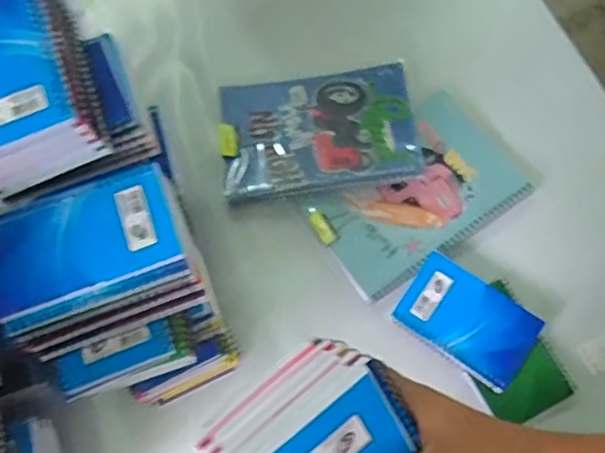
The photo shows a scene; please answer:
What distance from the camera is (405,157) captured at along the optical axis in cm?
65.2

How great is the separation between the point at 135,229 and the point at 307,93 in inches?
13.03

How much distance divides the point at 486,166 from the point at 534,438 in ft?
1.285

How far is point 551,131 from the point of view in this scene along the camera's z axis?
2.215 feet

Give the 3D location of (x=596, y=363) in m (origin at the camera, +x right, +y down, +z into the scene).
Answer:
(0.288, 0.135, 0.591)

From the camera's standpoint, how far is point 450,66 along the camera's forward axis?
0.694 metres

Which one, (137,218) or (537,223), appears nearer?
(137,218)

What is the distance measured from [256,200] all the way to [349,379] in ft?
1.248

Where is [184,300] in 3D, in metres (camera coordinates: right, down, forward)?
(-0.090, 0.057, 0.484)

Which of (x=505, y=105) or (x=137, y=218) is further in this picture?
(x=505, y=105)

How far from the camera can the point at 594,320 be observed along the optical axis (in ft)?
1.985

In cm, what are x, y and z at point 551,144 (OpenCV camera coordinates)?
(27.4, -9.0, 67.0)

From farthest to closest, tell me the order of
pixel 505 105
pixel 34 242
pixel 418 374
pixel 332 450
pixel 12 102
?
1. pixel 505 105
2. pixel 418 374
3. pixel 34 242
4. pixel 12 102
5. pixel 332 450

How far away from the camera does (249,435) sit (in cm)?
31.2

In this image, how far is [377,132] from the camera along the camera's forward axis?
2.238 ft

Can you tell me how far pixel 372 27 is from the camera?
2.463 ft

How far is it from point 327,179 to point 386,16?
23.5cm

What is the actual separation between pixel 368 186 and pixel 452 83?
0.502 ft

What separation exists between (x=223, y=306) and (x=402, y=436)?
36.2cm

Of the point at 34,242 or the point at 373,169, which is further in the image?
the point at 373,169

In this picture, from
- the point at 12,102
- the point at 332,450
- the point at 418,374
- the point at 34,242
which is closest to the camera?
the point at 332,450

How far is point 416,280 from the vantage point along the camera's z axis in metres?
0.629

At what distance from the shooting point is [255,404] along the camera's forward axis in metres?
0.332
